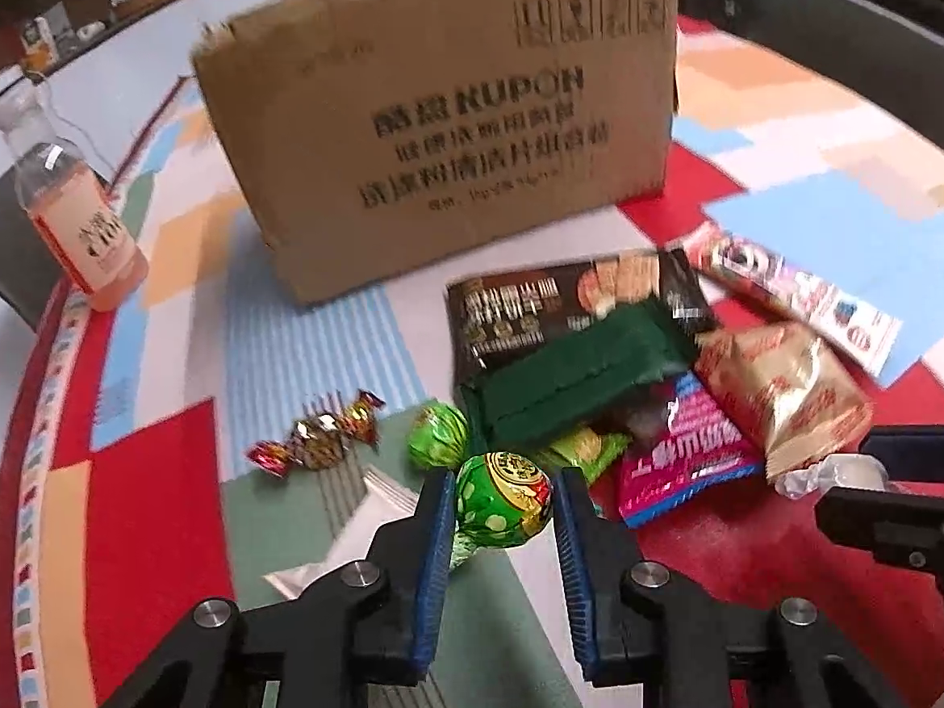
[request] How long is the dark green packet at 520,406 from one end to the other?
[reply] approx. 3.4 inches
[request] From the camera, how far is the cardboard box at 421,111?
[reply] approx. 7.8 inches
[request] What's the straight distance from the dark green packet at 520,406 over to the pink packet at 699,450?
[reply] approx. 2.6 inches
